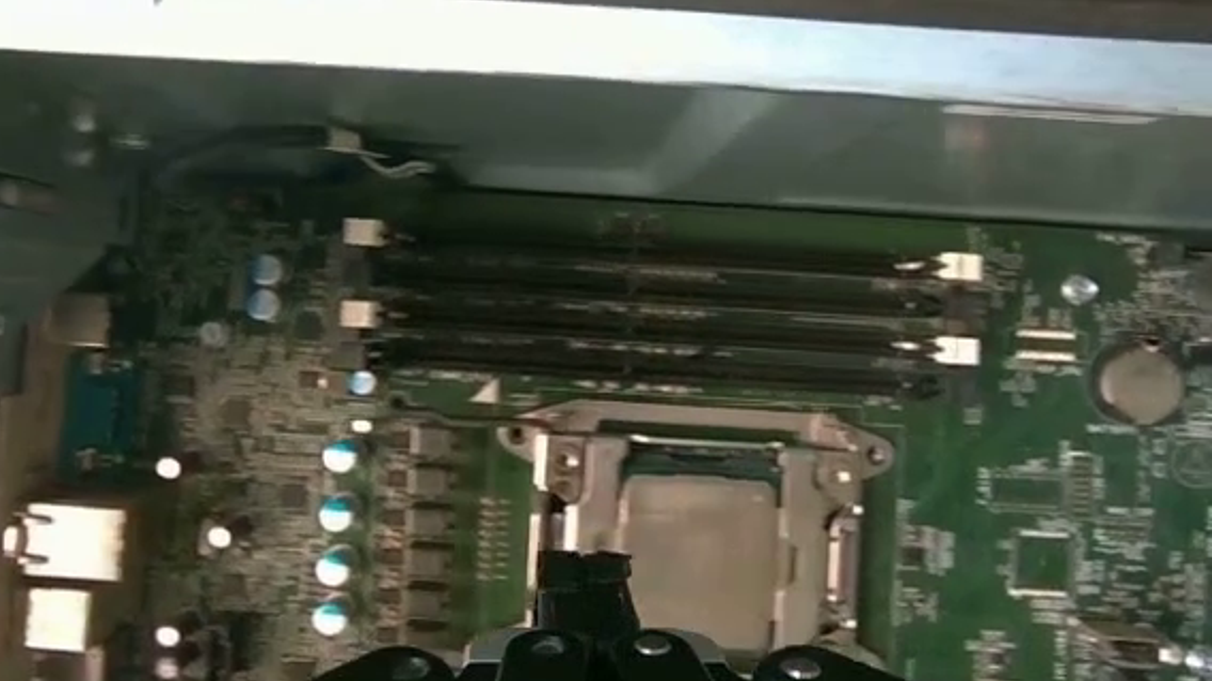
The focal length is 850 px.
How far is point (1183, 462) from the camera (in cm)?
22.0
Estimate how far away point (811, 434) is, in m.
0.219
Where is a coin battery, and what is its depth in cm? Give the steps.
Position in the image: (1140, 374)
Edges: (1089, 382), (1185, 382)
Size in pixels = 1185 - 1089 = 96 px
Physical size ≈ 2.3 cm
Distance = focal length * physical size / size in pixels = 850 * 2.3 / 96 = 20.4 cm
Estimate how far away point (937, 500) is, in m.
0.220
